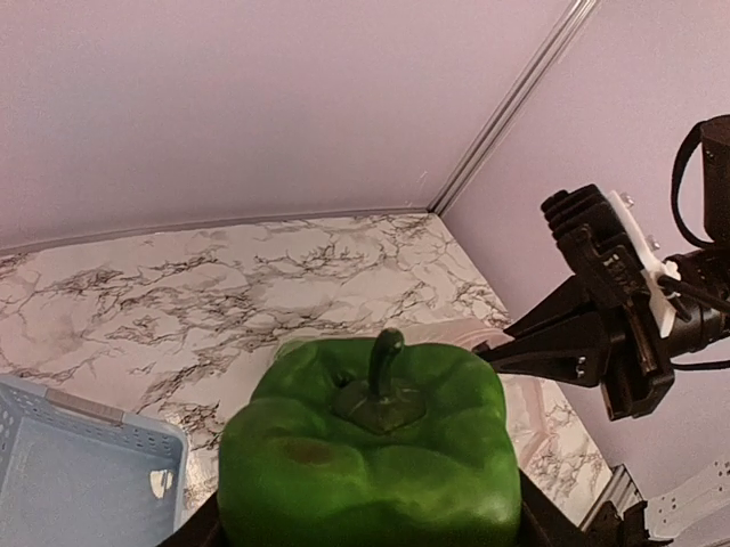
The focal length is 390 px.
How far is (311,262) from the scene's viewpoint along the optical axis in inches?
24.28

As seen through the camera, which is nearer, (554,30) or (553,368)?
(553,368)

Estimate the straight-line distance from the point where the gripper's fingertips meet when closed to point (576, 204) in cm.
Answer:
11.0

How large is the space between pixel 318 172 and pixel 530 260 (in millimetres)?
462

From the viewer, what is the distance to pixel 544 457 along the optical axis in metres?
0.561

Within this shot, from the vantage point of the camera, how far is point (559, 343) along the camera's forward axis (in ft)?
0.594

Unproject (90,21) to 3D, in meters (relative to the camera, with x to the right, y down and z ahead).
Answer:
(-0.293, -0.271, 0.263)

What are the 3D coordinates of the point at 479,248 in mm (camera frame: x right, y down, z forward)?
(245, -73, 853)

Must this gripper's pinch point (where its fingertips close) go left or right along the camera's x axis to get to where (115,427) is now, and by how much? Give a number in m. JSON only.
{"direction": "left", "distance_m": 0.237}

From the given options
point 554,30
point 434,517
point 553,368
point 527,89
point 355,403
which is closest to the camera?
point 434,517

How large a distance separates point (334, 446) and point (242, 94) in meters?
0.493

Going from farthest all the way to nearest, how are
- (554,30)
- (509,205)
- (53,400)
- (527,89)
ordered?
(509,205) > (527,89) > (554,30) > (53,400)

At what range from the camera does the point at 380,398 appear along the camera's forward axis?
8.7 centimetres

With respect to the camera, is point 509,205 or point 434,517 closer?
point 434,517

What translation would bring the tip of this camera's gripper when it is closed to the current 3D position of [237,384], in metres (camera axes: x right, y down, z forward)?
(-0.162, 0.071, 0.341)

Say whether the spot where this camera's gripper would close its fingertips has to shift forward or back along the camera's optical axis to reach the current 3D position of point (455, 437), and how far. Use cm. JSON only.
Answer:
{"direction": "back", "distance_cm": 1.7}

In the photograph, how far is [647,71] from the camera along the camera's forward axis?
491 mm

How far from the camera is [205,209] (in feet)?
1.860

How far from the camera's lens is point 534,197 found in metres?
0.729

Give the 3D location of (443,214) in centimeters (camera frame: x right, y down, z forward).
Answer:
(17.1, -16.0, 91.2)

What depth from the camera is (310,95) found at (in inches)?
19.71

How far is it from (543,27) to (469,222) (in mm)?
464

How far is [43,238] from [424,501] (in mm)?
601

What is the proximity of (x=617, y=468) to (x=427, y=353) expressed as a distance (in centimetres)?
81.1

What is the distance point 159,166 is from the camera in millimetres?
461

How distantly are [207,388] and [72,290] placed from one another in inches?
8.92

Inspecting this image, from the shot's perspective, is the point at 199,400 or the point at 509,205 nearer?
the point at 199,400
